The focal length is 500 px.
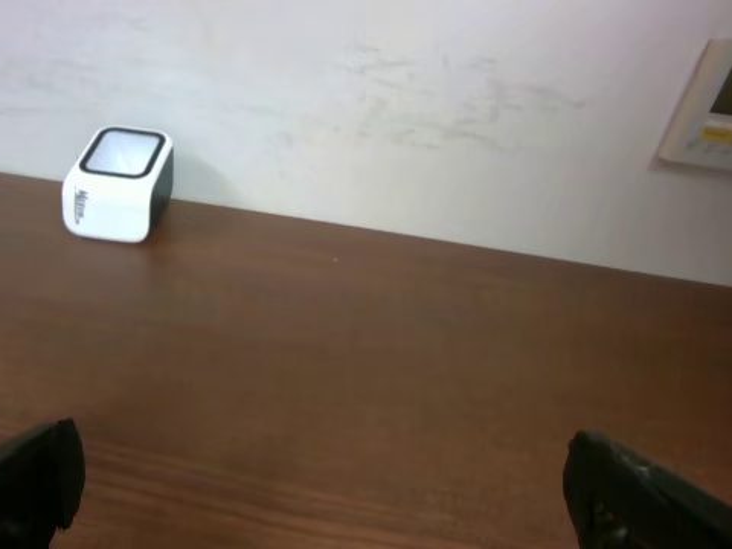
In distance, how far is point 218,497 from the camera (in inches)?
10.59

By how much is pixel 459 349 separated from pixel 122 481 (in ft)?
0.930

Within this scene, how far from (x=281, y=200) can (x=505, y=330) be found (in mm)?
311

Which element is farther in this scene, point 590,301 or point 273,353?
point 590,301

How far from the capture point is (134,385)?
328 millimetres

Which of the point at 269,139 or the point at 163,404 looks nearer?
the point at 163,404

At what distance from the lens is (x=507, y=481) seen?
324mm

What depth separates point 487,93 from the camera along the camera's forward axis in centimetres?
56.0

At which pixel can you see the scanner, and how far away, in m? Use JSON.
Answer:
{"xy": [118, 185], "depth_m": 0.473}

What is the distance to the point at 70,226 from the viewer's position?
0.481 metres

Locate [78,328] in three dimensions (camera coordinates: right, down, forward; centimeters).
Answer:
(-22.6, 4.3, 36.7)

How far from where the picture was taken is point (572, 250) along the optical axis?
65.1 centimetres

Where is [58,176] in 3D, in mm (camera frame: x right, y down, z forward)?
(-400, -129, 604)

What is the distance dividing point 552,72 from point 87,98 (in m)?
0.531

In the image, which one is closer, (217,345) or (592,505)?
(592,505)

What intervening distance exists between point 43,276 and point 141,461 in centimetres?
23.9

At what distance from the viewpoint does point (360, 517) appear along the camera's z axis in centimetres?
27.8

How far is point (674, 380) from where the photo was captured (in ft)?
1.514
